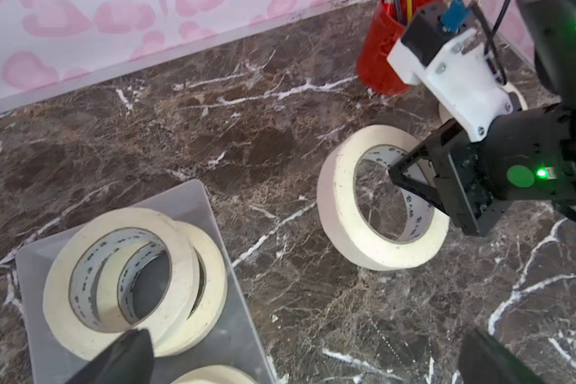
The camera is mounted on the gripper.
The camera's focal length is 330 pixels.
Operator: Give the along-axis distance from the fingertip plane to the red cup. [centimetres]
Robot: ~42.2 cm
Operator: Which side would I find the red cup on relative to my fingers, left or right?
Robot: right
